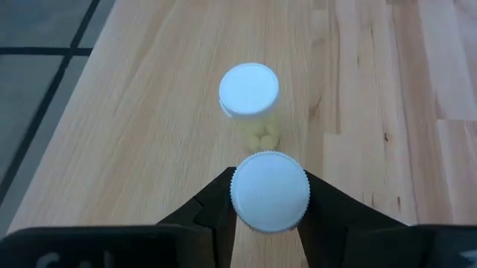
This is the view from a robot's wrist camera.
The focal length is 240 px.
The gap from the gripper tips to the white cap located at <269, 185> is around 34 mm.
